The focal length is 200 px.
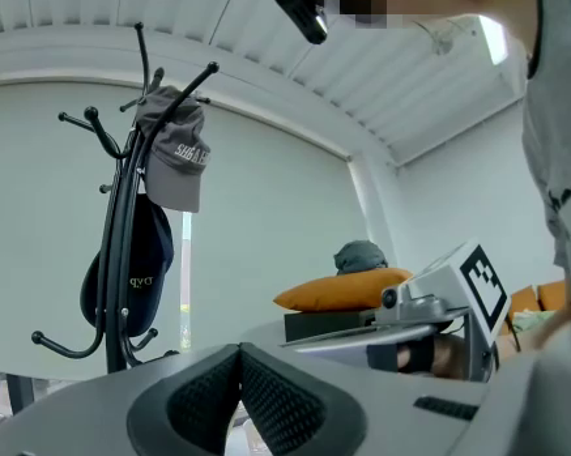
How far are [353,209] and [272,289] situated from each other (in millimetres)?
1315

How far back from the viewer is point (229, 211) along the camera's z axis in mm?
1116

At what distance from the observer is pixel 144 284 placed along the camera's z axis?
0.293m

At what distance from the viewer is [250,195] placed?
4.113 feet

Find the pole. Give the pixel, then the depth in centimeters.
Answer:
(122, 251), 22.9 centimeters

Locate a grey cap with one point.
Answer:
(174,166)

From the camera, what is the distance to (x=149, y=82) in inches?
13.89

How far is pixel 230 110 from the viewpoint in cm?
146.4

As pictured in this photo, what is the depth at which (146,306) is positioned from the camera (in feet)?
0.818

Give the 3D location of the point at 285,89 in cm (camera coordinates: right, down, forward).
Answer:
(4.8, -124.9, 164.3)

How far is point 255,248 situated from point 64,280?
98.7cm

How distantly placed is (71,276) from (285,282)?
3.706 feet

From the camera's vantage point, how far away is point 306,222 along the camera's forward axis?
149.1cm

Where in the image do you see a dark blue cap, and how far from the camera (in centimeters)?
(136, 284), 29.2 centimeters

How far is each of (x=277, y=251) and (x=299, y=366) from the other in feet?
3.808

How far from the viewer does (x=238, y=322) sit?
90.7 cm

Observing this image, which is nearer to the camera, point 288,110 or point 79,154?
point 79,154

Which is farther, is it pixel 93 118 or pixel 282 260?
pixel 282 260

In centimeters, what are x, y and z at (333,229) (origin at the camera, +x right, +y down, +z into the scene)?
(40.6, 0.8, 168.4)

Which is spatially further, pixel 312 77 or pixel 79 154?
pixel 312 77
